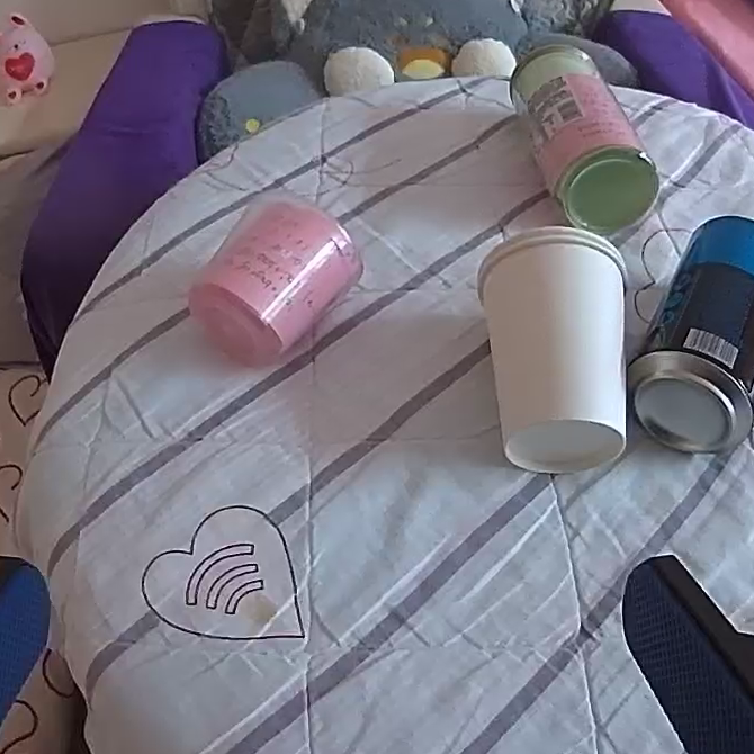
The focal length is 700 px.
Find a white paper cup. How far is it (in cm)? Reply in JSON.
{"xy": [549, 289], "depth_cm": 28.4}
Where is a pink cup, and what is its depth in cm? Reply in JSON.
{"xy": [287, 259], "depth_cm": 32.0}
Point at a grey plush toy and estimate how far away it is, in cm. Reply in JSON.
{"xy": [361, 15], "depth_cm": 88.2}
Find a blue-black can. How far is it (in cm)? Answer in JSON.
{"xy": [712, 335], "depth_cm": 26.1}
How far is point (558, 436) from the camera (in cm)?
26.7
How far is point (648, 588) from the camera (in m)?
0.099
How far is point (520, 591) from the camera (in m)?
0.260
